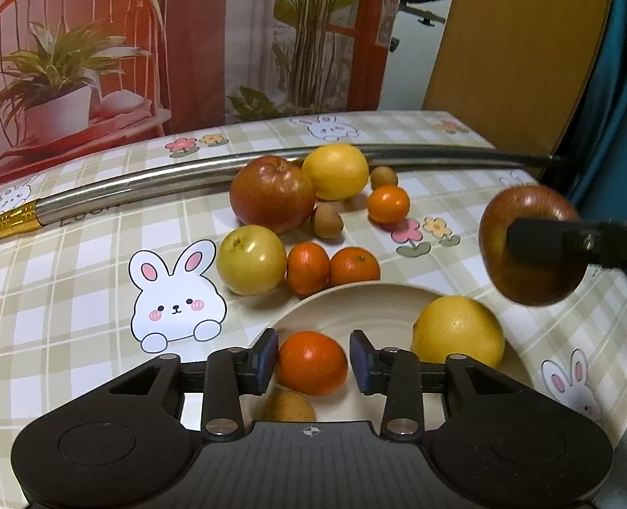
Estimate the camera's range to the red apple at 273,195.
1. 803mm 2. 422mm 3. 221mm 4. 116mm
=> 3. 221mm
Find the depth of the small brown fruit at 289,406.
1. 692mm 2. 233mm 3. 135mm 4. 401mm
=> 3. 135mm
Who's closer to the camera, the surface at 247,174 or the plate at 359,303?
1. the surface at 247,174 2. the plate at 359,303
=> 2. the plate at 359,303
